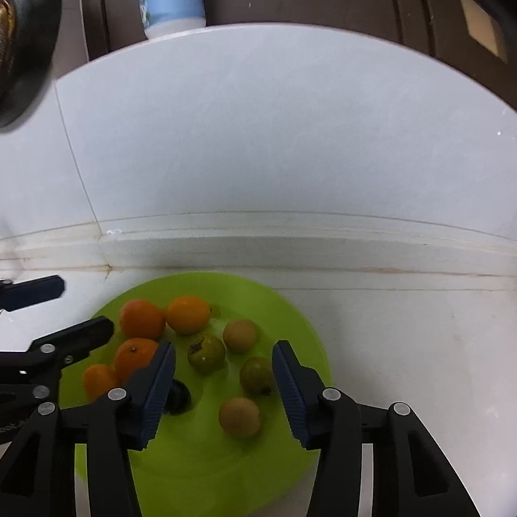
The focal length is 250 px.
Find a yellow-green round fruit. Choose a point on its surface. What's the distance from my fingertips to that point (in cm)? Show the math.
Where the fingertips would meet: pixel (225, 348), depth ≈ 12.9 cm
Yellow-green round fruit: pixel (239, 336), depth ≈ 18.4 cm
Ahead = object depth - fingertip depth = 18.4 - 12.9 = 5.5 cm
Right of the fingertips ≈ 1.1 cm
Down from the fingertips ≈ 0.6 cm
Distance = √(ahead² + right² + down²) = √(5.5² + 1.1² + 0.6²) = 5.6 cm
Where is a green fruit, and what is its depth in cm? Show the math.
Position in the image: (205, 352)
Opposite edges: (189, 361), (224, 346)
Span in pixels = √((224 - 189)² + (361 - 346)²) = 38 px
Actual span ≈ 2.8 cm
Distance from the camera = focal length · actual span / span in pixels = 250 · 2.8 / 38 = 18.4 cm
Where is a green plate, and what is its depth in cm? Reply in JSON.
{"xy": [196, 475], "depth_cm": 12.5}
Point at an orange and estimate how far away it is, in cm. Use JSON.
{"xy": [139, 317], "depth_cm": 19.4}
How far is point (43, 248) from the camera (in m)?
0.302
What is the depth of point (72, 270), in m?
0.316
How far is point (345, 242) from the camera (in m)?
0.235
